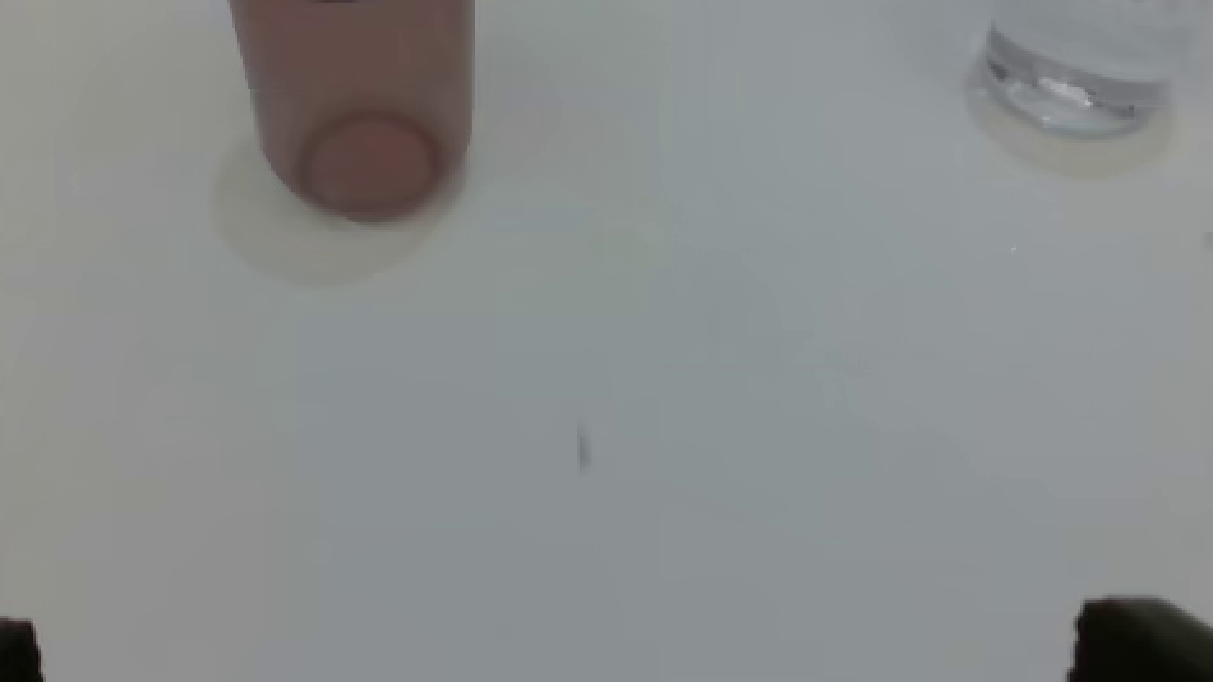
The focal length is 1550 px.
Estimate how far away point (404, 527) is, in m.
0.377
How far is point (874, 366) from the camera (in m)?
0.407
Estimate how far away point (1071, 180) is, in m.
0.450
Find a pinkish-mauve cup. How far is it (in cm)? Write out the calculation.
Location: (351, 19)
Endpoints: (233, 24), (473, 24)
Apparent size = 473 − 233 = 240 px
Actual size ≈ 6.1 cm
Depth = focal length × actual size ÷ apparent size = 1550 × 6.1 ÷ 240 = 39.4 cm
